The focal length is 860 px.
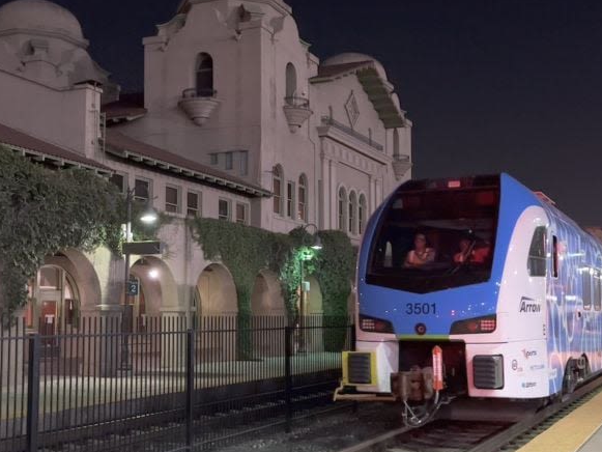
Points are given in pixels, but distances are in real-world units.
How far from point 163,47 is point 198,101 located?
347cm

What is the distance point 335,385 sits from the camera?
16.8 metres

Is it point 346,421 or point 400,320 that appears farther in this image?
point 346,421

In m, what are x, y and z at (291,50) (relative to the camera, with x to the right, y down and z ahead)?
(-0.38, -7.18, 35.41)

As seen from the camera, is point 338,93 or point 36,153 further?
point 338,93

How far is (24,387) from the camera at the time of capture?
886 centimetres

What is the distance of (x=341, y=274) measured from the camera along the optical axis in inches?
1371

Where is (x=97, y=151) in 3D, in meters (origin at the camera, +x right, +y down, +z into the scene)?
(-5.86, -2.14, 25.04)

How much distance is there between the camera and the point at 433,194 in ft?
39.2

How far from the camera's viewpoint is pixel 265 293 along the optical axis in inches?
1245

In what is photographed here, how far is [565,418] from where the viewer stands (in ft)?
40.4

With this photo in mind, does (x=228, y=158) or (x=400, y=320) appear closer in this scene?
(x=400, y=320)

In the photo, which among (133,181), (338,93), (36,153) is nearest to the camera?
(36,153)

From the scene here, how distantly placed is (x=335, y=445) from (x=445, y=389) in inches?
72.7

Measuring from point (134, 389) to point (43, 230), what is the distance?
400 inches

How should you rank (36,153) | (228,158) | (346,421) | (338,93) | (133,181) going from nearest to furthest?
(346,421) → (36,153) → (133,181) → (228,158) → (338,93)

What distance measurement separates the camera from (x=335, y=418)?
15.3 metres

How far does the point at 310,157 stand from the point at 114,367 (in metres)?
27.3

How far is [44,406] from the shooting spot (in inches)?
347

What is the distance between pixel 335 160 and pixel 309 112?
4313 millimetres

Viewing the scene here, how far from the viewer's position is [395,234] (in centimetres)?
1181

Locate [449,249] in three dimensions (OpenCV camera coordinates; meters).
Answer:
(1.95, 0.31, 11.33)

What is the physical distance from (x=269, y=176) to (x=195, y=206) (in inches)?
191
